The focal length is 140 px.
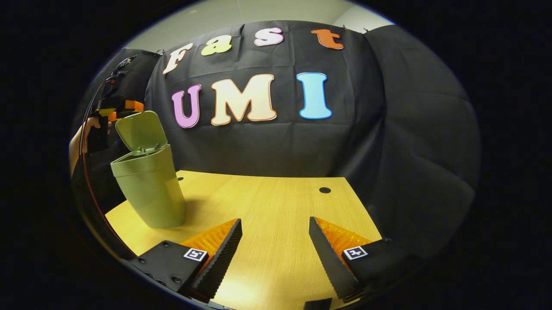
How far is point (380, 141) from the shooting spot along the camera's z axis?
2.269 feet

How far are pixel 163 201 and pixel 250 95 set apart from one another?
725 mm

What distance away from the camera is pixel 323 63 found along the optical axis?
1.961ft

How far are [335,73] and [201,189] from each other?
109.0cm

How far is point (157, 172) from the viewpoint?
308 millimetres

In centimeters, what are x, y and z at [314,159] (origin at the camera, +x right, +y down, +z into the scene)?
(23.6, 0.4, 78.7)

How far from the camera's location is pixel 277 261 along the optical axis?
28.1 centimetres

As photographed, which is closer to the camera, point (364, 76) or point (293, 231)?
point (293, 231)

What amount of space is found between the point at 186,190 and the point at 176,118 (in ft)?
1.998

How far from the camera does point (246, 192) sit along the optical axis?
669 millimetres

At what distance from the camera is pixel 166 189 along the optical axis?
13.61 inches

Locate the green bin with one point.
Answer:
(148, 189)

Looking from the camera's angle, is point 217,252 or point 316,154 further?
point 316,154

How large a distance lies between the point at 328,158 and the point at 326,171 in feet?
0.313

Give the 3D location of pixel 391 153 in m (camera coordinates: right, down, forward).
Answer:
(0.725, -0.036, 0.626)

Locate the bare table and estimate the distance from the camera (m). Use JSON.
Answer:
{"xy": [267, 202], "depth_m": 0.584}

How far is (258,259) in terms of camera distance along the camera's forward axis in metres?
0.285

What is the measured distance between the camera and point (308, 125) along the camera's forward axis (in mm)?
727

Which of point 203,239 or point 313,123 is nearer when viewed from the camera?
point 203,239
